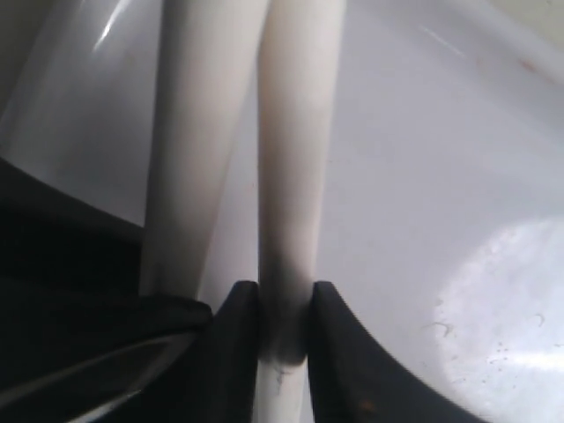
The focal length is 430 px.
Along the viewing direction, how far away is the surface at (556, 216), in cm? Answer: 16.1 cm
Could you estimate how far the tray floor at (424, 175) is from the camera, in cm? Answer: 15.1 cm
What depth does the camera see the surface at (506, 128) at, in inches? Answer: 5.9 in
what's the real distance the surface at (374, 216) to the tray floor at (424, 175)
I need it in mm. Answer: 22 mm
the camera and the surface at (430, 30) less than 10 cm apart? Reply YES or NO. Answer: NO
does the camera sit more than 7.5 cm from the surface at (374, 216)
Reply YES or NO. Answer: YES
